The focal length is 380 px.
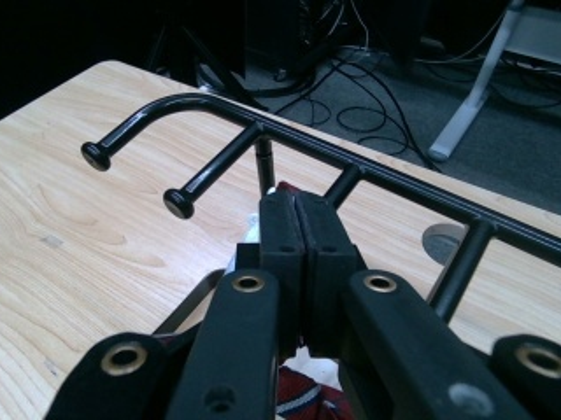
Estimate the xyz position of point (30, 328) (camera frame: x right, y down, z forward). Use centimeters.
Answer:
(-20.3, 9.6, 29.7)

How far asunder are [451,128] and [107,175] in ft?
4.23

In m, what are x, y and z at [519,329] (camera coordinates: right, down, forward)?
(0.178, 0.090, 0.293)

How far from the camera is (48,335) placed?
0.29 metres

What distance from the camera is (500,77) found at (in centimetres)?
164.0

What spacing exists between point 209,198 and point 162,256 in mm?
78

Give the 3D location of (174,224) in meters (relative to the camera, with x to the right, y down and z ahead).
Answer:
(-0.103, 0.014, 0.363)

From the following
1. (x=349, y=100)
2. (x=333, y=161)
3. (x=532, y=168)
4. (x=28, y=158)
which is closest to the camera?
(x=333, y=161)

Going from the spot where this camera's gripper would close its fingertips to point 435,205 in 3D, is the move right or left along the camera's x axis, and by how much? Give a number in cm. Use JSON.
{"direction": "right", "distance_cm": 4.7}

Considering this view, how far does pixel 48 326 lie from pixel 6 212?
156 mm

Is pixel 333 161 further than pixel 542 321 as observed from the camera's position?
No

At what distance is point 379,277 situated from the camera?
0.07 meters

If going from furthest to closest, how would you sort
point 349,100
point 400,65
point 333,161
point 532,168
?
1. point 400,65
2. point 349,100
3. point 532,168
4. point 333,161

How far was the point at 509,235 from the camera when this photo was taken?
0.385 feet

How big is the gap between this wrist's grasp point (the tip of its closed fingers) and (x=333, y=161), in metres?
0.04

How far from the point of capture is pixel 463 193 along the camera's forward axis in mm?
381

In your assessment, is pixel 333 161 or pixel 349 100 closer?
pixel 333 161

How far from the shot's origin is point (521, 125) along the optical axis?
143.5cm

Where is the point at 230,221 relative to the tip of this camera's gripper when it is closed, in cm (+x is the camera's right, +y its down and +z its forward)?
(-5.1, 0.5, 25.3)

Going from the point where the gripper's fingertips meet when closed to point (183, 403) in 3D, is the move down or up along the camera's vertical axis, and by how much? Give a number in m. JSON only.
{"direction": "down", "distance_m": 0.018}

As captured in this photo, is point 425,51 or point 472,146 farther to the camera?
point 425,51

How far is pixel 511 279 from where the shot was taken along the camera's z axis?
320 mm

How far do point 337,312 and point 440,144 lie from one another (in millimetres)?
1388

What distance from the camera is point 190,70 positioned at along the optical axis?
4.882 feet

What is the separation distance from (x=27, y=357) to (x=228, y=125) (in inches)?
12.34

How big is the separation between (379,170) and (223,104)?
0.243 ft

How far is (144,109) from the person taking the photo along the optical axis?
0.16m
